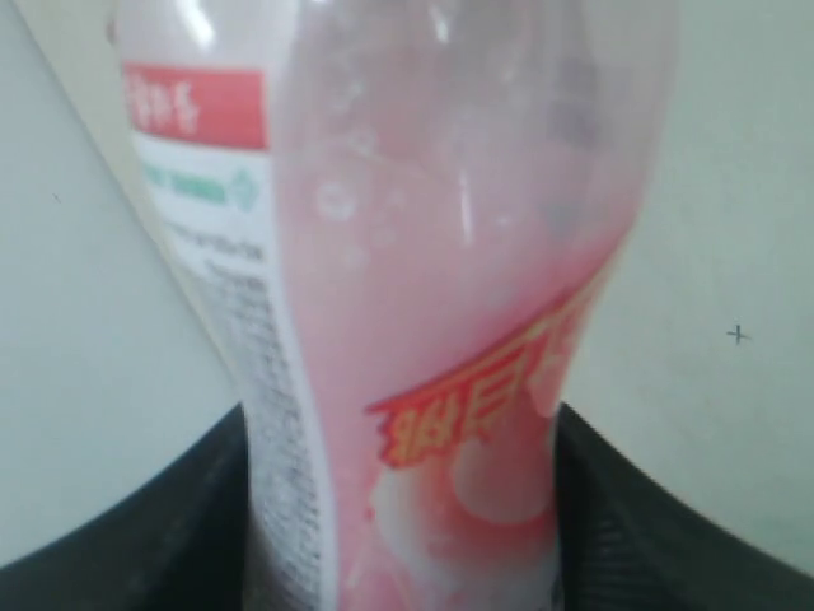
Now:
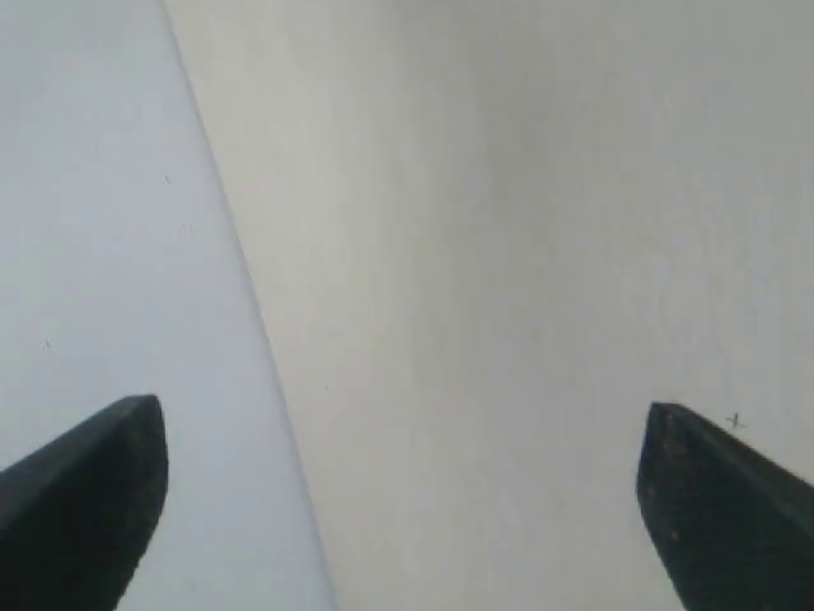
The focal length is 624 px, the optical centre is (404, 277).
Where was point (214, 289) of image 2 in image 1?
[141, 315]
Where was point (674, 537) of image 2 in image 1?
on the gripper
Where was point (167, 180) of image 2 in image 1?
[54, 206]
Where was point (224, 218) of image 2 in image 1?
[134, 234]
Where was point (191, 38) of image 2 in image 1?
[43, 41]
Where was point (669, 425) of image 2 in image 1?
on the gripper
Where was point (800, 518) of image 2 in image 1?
on the gripper
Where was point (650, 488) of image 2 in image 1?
on the gripper
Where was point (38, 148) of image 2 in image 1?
out of view
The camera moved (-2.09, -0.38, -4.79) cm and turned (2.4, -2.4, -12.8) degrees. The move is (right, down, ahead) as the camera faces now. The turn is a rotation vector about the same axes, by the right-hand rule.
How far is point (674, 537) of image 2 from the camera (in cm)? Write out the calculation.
In image 1: it moves with the camera, so can't triangulate
Depth by eye ≈ 10.6 cm
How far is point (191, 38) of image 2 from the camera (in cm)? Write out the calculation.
In image 1: (43, 41)
Lens distortion: small
With the camera's turn undone = (43, 41) rotated by (-2.4, 2.4, 12.8) degrees = (138, 7)
Shift in x = 138 - 191 = -53 px
Pixels from centre = 138 - 404 = -266 px
Depth = (focal length × move right - pixels from centre × move ahead) / shift = (624 × (-2.09) - (-266) × (-4.79)) / (-53) = (-1304.16 - 1274.14) / (-53) = -2578.3 / (-53) = 48.6 cm
